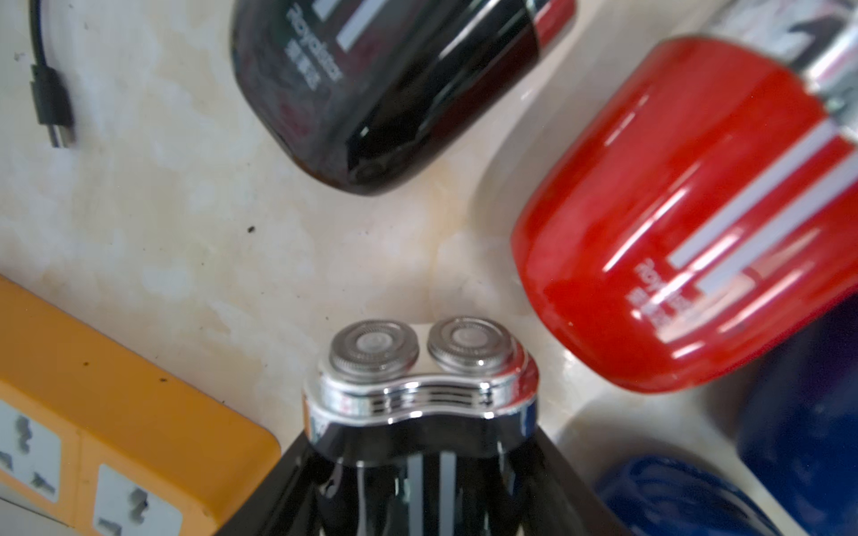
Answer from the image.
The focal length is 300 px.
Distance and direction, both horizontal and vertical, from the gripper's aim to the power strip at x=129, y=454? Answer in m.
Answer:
left: 0.10 and down: 0.01
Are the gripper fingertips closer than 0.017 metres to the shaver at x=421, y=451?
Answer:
No.
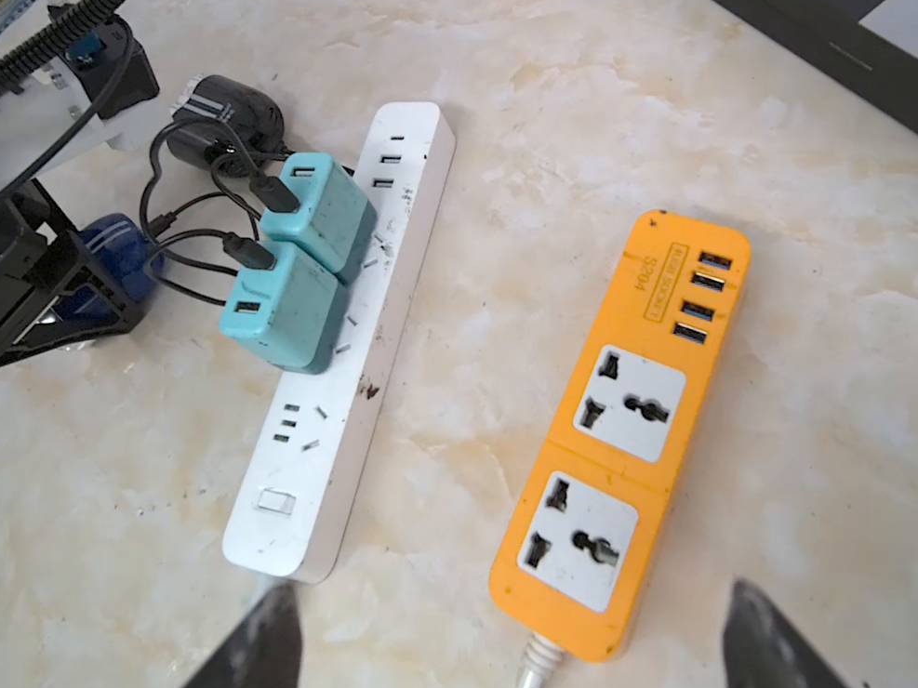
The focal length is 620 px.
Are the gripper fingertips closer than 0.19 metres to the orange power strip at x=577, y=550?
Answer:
Yes.
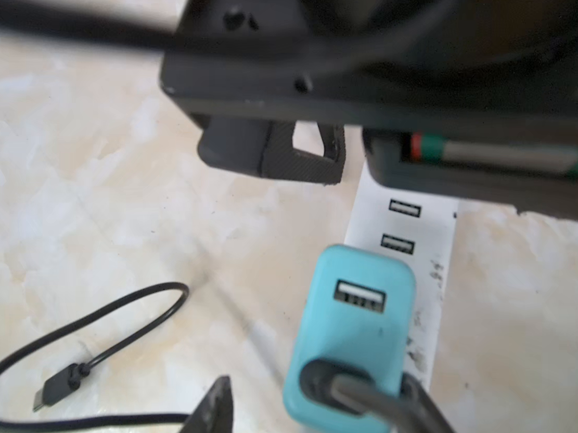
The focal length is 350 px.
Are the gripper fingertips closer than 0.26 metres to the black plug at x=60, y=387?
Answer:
Yes.
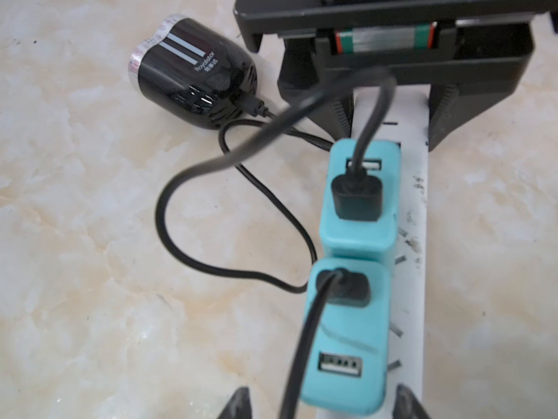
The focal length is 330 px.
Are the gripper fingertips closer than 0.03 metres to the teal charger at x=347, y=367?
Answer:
Yes.
